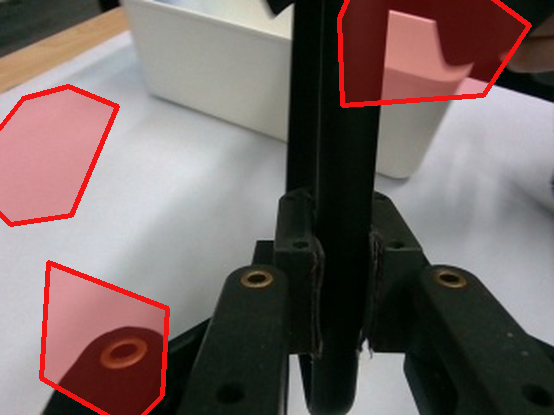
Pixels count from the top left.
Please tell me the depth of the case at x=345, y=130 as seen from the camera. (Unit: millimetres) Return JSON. {"result_mm": 78}
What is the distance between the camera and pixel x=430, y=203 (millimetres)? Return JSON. {"result_mm": 291}
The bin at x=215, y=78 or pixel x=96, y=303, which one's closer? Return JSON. {"result": "pixel x=96, y=303"}
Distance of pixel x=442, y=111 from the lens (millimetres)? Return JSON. {"result_mm": 252}
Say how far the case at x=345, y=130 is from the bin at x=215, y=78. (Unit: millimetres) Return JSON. {"result_mm": 257}
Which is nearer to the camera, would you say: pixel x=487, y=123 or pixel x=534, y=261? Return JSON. {"result": "pixel x=534, y=261"}
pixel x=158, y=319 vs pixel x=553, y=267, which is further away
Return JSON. {"result": "pixel x=553, y=267"}
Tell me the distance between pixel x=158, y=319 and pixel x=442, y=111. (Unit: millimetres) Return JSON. {"result_mm": 226}
